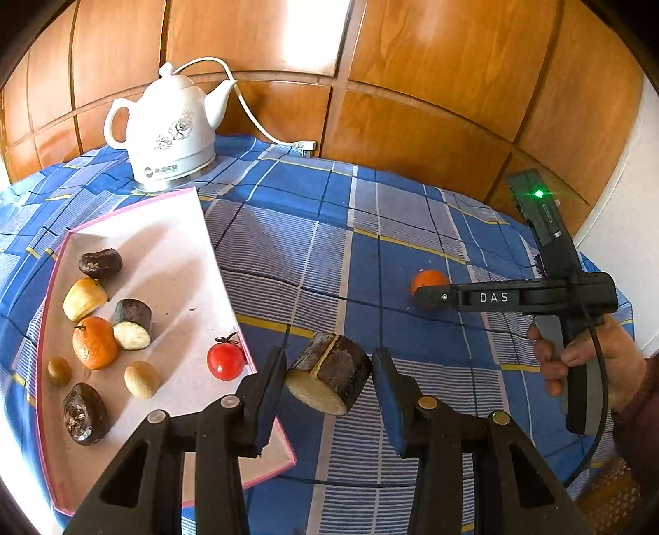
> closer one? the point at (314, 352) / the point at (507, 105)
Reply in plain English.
the point at (314, 352)
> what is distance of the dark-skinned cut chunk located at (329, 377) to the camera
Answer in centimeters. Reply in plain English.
Maybe 10 centimetres.
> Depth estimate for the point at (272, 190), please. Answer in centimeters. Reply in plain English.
That's 32 centimetres.
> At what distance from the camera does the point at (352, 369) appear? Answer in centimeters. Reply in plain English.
I'd estimate 11 centimetres.
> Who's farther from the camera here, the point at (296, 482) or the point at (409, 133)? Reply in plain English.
The more distant is the point at (409, 133).
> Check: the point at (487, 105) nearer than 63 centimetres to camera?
Yes.
